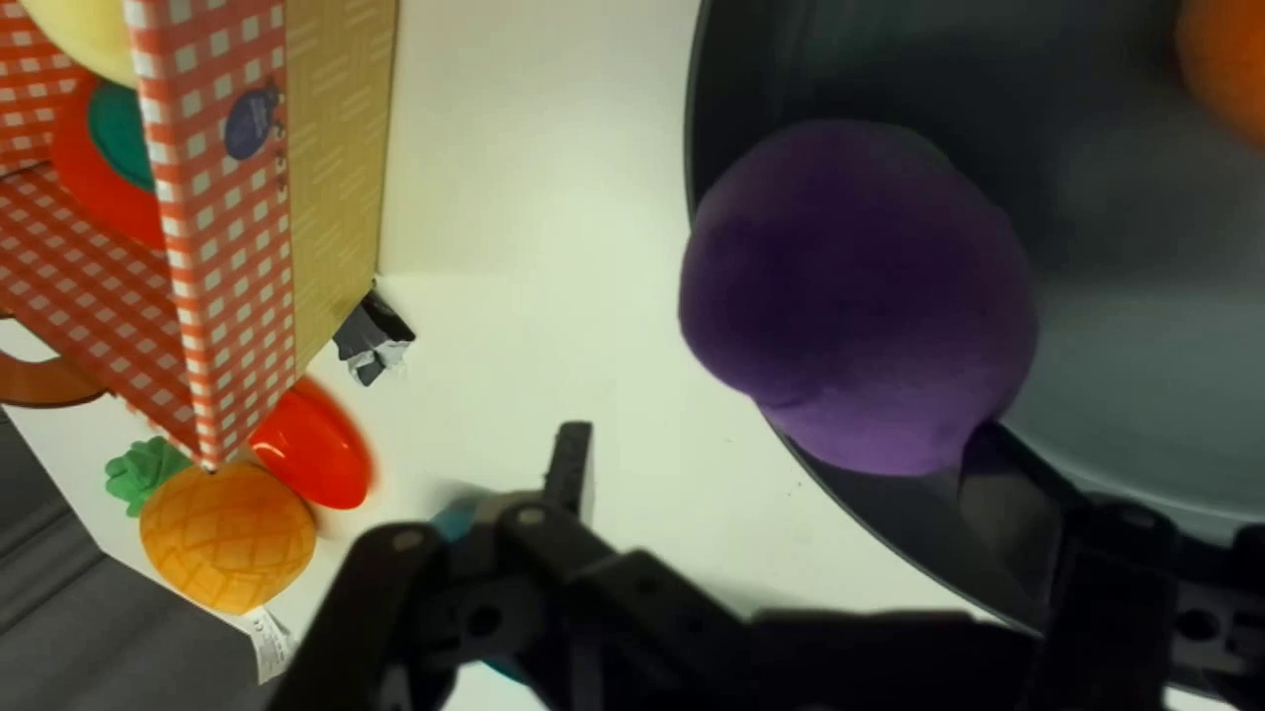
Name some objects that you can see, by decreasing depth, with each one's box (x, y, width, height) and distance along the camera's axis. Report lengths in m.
1. teal object: [105, 436, 88, 82]; 0.476 m
2. orange plush pineapple: [139, 462, 176, 153]; 0.421 m
3. red checkered box: [0, 0, 394, 468]; 0.216 m
4. teal object: [87, 80, 67, 114]; 0.202 m
5. dark gray round tray: [686, 0, 579, 630]; 0.166 m
6. purple plush toy: [680, 120, 357, 355]; 0.138 m

